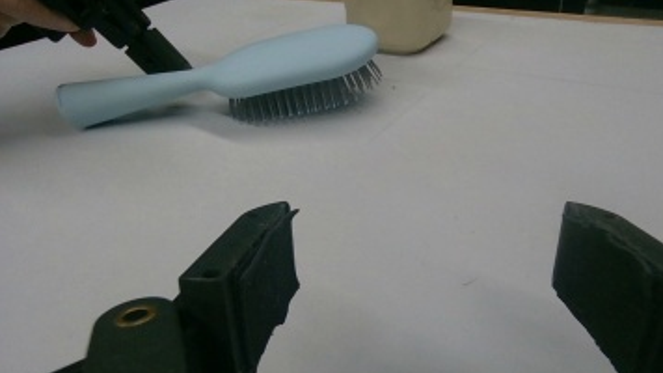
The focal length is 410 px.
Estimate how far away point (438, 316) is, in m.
0.149
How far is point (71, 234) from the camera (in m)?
0.199
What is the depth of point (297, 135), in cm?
26.0
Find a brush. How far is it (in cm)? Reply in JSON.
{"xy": [304, 73], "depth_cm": 25.8}
